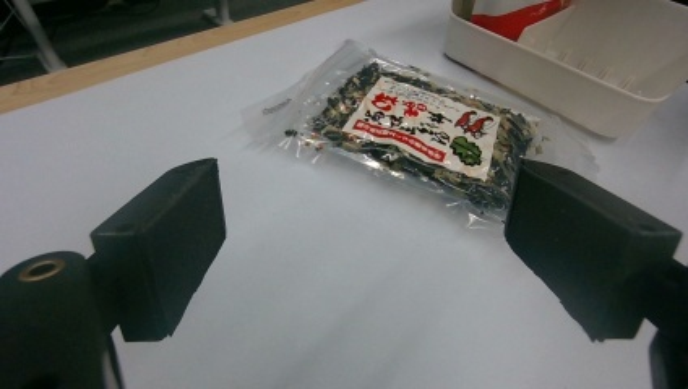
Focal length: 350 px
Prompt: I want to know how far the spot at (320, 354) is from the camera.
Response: 18.7 centimetres

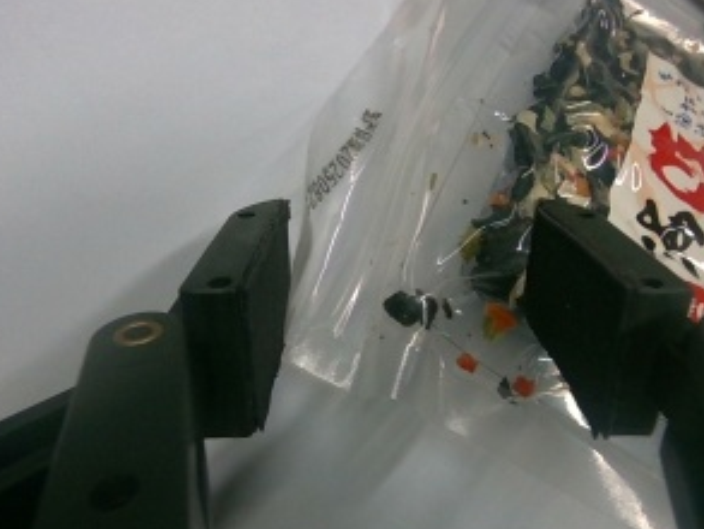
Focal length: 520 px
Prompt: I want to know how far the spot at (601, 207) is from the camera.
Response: 11.4 centimetres

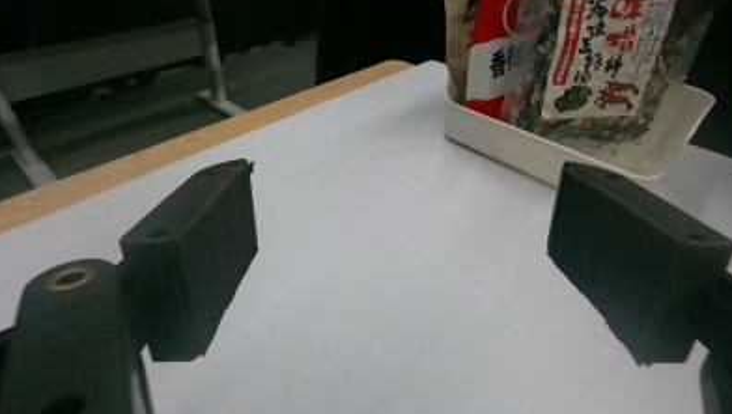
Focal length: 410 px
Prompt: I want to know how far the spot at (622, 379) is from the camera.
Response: 24.9 centimetres

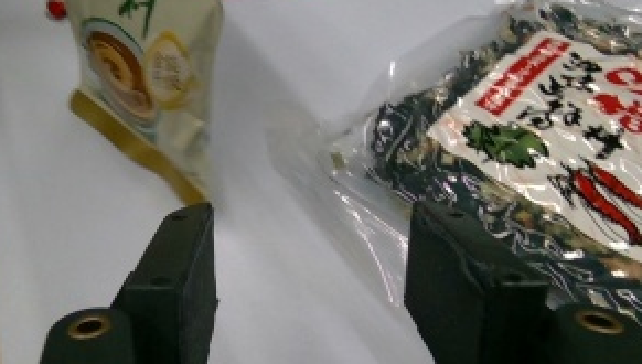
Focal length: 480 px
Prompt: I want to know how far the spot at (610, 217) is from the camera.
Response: 20.1 centimetres

